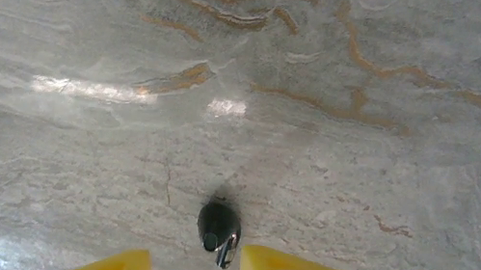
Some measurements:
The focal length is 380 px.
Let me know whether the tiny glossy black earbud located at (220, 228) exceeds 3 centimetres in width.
no
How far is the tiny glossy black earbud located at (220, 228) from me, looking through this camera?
~12.6 centimetres
